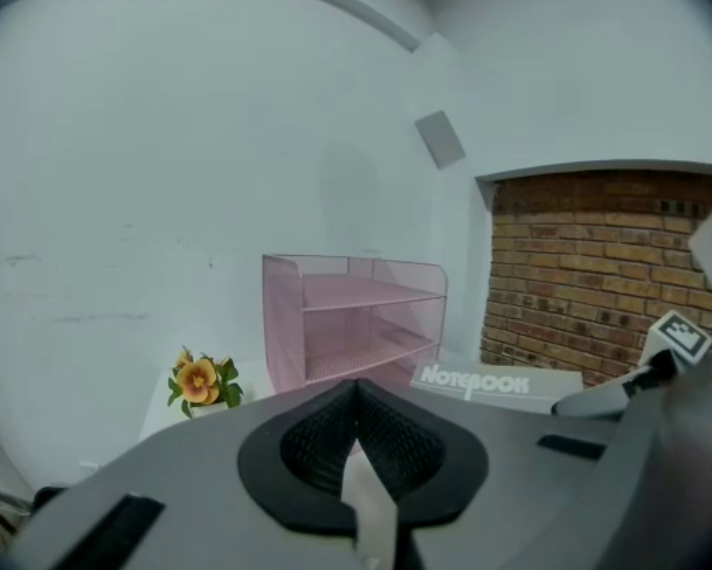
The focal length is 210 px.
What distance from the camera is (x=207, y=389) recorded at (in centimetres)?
22.4

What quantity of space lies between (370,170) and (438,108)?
1.346 ft

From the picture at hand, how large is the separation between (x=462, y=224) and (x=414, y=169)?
0.942 feet

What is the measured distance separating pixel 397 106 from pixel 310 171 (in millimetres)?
504

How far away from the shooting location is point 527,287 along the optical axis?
69.4 centimetres

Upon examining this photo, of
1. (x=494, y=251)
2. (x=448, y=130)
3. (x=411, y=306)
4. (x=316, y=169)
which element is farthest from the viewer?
(x=494, y=251)

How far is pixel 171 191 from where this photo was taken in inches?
13.46

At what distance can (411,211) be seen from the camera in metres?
0.750

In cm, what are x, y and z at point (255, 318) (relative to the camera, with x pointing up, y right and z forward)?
(-8.5, -25.6, 49.0)

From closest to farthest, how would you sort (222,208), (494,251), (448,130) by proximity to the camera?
(222,208)
(448,130)
(494,251)

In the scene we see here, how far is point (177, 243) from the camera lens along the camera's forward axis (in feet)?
1.208

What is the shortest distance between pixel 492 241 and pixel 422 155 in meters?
0.481

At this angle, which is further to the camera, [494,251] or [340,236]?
[494,251]

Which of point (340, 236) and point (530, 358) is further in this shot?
point (530, 358)

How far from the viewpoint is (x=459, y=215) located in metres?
0.756

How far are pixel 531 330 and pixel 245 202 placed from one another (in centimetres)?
107.4

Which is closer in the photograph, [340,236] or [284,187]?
[284,187]

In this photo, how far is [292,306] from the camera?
21.4 cm

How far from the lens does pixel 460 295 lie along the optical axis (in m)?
0.768

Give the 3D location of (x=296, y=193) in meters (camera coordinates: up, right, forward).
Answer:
(0.240, -0.156, 0.505)

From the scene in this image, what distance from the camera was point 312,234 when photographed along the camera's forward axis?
21.61 inches

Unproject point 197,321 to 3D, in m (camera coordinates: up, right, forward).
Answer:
(-0.085, -0.372, 0.412)

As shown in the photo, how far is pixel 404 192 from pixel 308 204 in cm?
38.2
